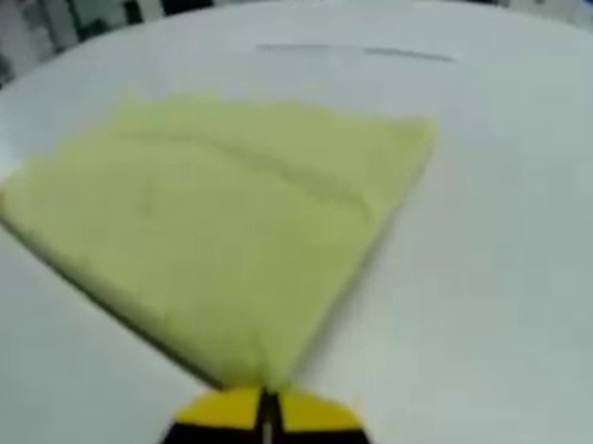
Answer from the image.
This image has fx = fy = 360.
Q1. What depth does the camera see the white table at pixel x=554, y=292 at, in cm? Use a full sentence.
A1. The white table at pixel x=554, y=292 is at a depth of 13.3 centimeters.

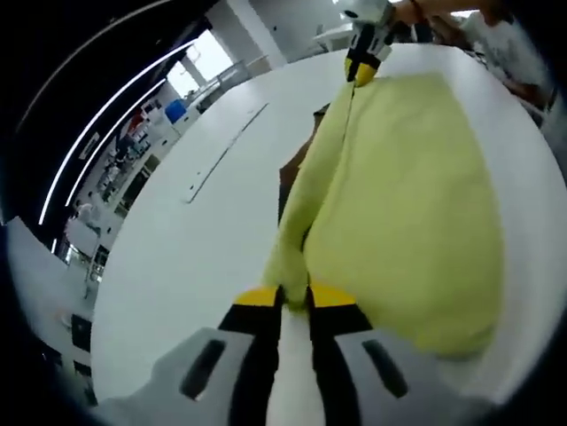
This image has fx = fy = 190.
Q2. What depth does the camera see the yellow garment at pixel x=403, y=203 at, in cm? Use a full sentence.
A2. The yellow garment at pixel x=403, y=203 is at a depth of 13.0 centimeters.

